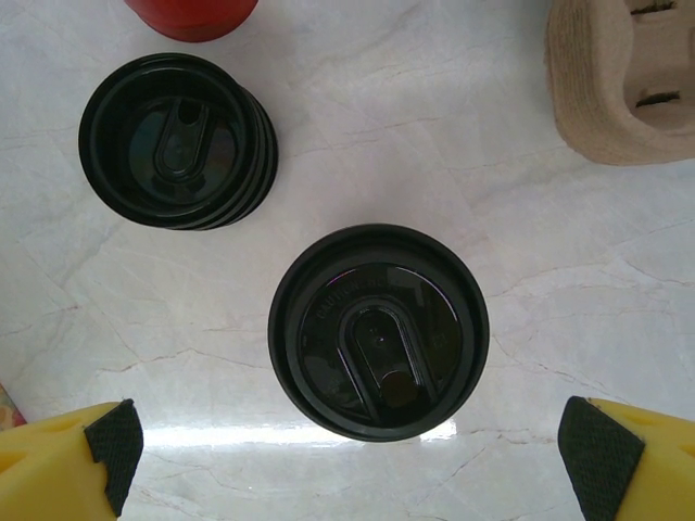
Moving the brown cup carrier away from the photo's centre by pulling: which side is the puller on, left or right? right
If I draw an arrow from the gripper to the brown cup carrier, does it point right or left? right
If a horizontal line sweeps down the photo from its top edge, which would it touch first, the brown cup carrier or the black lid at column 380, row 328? the brown cup carrier
